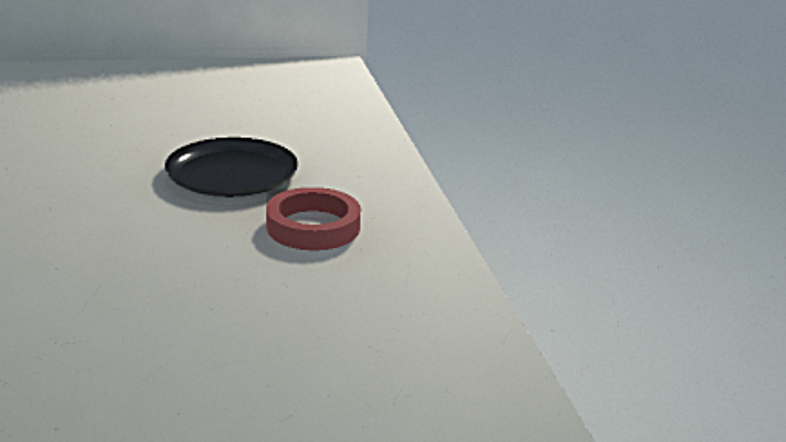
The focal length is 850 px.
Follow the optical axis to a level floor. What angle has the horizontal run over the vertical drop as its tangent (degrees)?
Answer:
Roughly 62 degrees.
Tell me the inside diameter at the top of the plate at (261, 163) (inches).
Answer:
Roughly 6.1 in.
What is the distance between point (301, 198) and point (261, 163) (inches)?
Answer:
Roughly 5.2 in.
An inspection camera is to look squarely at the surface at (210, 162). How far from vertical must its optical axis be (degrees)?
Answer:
Roughly 1 degree.
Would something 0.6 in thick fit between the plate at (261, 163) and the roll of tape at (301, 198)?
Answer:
Yes.
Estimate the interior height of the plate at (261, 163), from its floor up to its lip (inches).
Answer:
Roughly 0.5 in.
